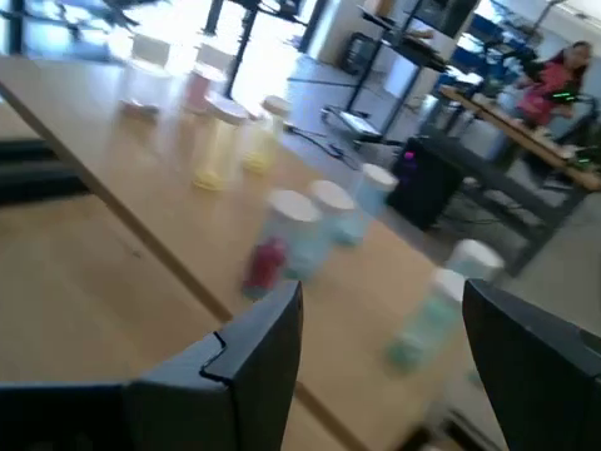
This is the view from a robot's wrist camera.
How much more forward travel do the fingers need to be level with the white cap at (333,199)?
Answer:
12.7 centimeters
Based on this wrist cam shot, is the white cap at (333,199) left of where the TCP is now? Reply YES or NO.
Answer:
YES
